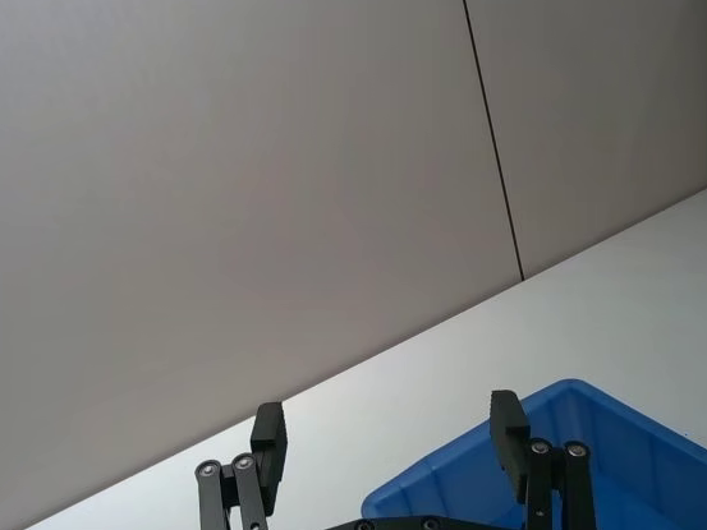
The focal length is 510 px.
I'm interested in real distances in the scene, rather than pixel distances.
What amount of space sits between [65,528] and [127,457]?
0.244 ft

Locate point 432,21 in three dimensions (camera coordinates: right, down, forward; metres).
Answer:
(0.090, -0.277, 0.558)

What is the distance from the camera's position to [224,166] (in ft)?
1.648

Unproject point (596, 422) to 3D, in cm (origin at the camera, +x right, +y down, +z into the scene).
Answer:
(16.5, 10.7, 34.3)

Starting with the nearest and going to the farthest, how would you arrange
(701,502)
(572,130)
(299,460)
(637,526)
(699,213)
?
(701,502), (637,526), (299,460), (572,130), (699,213)

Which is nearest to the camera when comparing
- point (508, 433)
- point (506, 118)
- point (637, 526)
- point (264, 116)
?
point (508, 433)

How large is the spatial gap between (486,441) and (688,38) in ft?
2.316

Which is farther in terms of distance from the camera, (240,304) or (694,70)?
(694,70)

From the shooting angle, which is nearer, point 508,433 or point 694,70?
point 508,433

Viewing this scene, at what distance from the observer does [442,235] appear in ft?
2.043

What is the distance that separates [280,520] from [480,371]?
0.239 meters

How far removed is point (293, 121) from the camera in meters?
0.520

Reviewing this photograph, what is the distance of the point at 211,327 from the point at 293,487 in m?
0.181

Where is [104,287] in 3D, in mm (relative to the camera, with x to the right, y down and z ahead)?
(-237, 22, 480)

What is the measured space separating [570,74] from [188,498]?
2.163 ft

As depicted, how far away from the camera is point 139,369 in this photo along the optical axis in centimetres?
50.9

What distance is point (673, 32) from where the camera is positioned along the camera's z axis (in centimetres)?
69.3

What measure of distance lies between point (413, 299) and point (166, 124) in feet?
1.120

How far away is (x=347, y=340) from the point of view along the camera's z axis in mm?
598

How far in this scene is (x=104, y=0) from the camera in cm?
43.3

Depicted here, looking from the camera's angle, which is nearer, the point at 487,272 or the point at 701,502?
the point at 701,502

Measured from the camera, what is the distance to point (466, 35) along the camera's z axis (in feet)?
1.893

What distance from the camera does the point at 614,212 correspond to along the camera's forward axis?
73.0cm
